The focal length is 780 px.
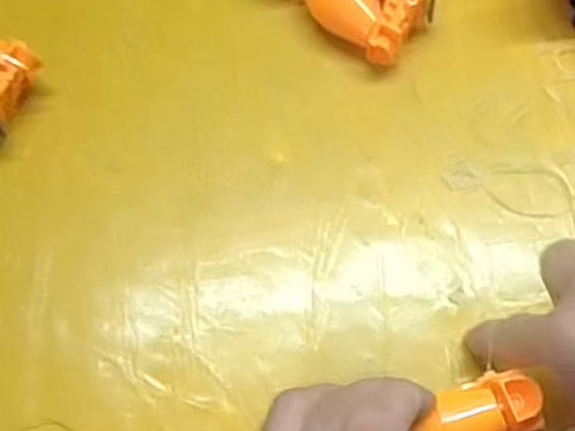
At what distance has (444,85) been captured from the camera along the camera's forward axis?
440mm

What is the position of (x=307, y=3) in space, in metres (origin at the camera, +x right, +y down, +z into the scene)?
(0.012, -0.120, 0.449)

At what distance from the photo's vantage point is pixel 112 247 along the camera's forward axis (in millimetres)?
407

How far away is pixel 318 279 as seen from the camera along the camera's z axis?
1.297 feet

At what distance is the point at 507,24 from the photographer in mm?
452

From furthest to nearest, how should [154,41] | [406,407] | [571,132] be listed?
[154,41] → [571,132] → [406,407]

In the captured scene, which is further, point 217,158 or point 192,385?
point 217,158

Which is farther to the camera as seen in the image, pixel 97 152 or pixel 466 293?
pixel 97 152

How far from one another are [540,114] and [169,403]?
0.823 feet

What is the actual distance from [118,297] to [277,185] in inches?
3.98

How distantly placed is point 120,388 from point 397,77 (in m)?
0.227

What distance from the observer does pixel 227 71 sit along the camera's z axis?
0.449 meters

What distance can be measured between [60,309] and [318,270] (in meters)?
0.130

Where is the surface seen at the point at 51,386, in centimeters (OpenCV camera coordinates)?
(-11.3, 8.3, 38.0)

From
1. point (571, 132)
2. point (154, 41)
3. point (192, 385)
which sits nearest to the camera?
point (192, 385)

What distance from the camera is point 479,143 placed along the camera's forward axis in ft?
1.383

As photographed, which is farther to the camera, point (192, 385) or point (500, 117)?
point (500, 117)

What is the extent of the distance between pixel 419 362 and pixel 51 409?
0.178 metres

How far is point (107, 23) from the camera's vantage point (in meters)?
0.470

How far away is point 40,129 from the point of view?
0.442 m

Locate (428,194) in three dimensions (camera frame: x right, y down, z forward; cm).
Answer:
(7.6, -1.1, 41.1)

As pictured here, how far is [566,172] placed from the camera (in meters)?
0.410

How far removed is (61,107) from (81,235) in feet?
0.266
